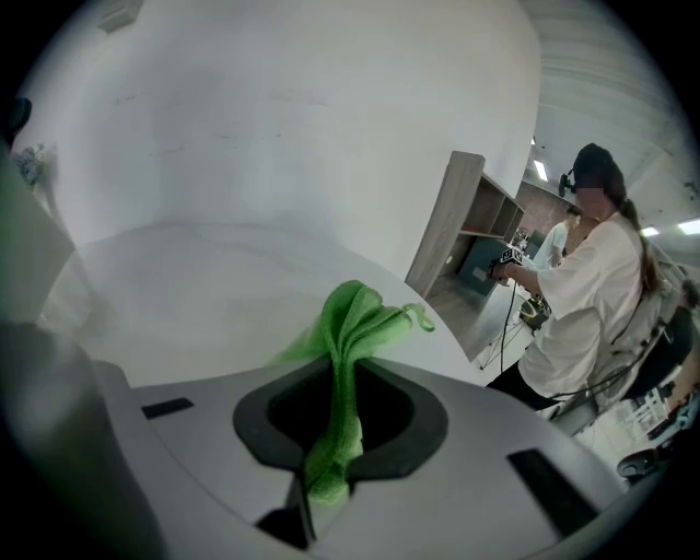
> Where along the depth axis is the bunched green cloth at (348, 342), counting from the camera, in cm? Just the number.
10
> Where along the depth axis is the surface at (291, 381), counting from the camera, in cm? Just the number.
7
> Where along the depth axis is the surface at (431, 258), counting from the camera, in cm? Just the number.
63
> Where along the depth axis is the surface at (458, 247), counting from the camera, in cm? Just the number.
84
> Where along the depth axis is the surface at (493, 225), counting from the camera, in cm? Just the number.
66
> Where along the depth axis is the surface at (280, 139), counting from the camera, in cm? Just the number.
28
